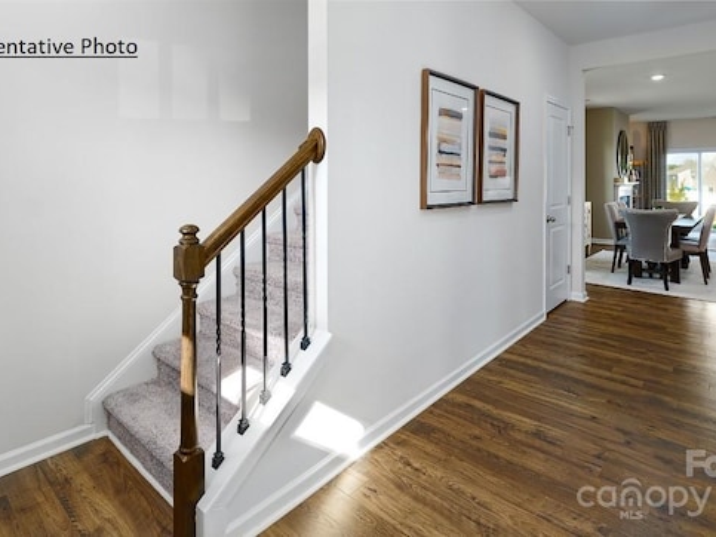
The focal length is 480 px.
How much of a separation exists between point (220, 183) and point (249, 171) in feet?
0.74

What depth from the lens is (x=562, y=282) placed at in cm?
498

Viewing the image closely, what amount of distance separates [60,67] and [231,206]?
1.09 metres

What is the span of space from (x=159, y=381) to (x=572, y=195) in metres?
4.42

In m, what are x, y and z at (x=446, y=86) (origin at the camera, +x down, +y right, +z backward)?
(-1.03, 0.50, -2.71)

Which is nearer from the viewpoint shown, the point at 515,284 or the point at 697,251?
the point at 515,284

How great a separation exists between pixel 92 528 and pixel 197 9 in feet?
8.39

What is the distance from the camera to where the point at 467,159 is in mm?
2969

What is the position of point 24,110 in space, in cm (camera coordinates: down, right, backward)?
(-69, -147, -213)

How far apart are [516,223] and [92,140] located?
9.66 feet

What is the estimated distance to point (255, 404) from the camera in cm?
195

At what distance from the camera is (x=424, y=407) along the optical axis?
2712mm

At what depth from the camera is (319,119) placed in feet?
6.58

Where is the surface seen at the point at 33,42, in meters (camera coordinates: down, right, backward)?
(-1.00, -1.44, -2.15)

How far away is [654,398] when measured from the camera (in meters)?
2.80

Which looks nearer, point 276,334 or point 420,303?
point 276,334

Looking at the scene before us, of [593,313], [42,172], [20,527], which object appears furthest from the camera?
[593,313]

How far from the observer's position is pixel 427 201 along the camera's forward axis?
259 centimetres

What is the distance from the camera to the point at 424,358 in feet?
8.95

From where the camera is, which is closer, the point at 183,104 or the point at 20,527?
the point at 20,527

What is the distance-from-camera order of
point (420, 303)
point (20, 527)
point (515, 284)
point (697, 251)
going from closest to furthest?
point (20, 527)
point (420, 303)
point (515, 284)
point (697, 251)

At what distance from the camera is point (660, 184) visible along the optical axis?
38.0 feet

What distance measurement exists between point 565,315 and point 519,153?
1.76 metres
